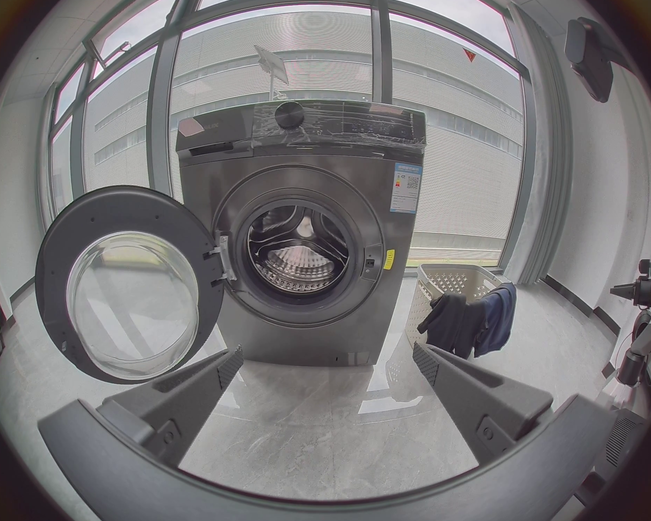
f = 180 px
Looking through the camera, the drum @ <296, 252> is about 743 mm away.
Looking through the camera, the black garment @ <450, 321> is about 500 mm away.
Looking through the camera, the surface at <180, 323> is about 302 mm away.
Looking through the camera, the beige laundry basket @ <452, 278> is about 760 mm away.
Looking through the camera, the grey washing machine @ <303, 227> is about 697 mm away.
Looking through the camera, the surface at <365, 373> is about 637 mm away.
